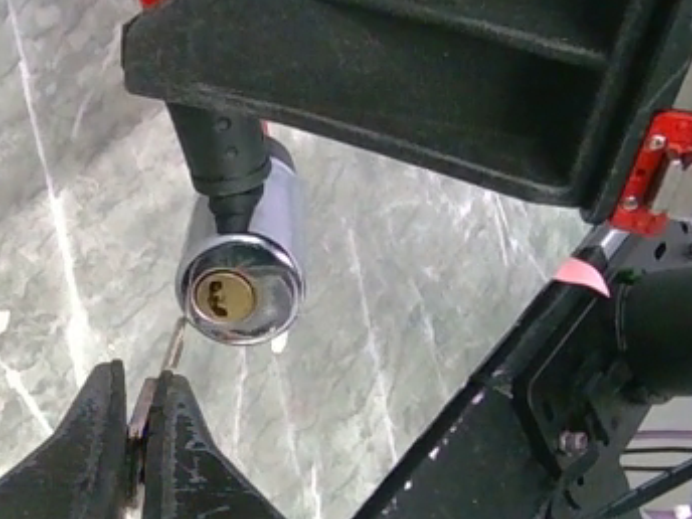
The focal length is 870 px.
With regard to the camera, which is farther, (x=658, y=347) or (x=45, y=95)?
(x=658, y=347)

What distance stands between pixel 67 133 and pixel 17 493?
7.60 inches

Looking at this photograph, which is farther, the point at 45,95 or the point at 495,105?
the point at 45,95

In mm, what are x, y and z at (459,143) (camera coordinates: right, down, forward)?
(18, -19, 151)

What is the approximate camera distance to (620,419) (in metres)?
0.446

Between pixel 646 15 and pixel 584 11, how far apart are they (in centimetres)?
1.1

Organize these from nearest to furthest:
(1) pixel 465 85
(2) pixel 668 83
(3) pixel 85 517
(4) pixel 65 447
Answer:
(3) pixel 85 517 → (4) pixel 65 447 → (2) pixel 668 83 → (1) pixel 465 85

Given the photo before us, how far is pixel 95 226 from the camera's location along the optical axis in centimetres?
26.3

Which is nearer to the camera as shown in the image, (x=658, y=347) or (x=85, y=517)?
(x=85, y=517)

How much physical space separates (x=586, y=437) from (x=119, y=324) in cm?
24.5

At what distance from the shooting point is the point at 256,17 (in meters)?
0.148

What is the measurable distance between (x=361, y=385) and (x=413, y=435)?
3.5cm

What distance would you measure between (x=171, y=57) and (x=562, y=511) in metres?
0.320

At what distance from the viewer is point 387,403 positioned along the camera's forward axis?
13.64 inches

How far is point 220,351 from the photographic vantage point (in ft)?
0.955

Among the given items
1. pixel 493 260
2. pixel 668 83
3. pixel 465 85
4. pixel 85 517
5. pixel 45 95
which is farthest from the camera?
pixel 493 260

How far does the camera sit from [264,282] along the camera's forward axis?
6.43 inches

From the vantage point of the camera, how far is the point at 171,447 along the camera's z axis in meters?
0.102

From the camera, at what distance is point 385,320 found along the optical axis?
35.3cm

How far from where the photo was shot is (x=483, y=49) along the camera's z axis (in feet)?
0.482

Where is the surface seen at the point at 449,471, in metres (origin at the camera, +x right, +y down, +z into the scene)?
(0.041, 0.087, 0.365)

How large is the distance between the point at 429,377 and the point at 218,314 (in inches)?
8.46

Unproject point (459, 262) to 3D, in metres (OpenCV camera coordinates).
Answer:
(0.047, 0.002, 0.394)
